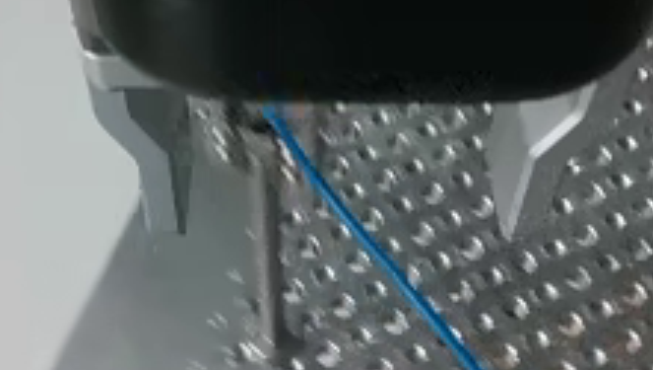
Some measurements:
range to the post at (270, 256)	27 centimetres.
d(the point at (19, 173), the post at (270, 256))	16 centimetres.
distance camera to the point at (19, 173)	38 centimetres.
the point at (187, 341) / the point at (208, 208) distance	6 centimetres.
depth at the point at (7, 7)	44 centimetres.
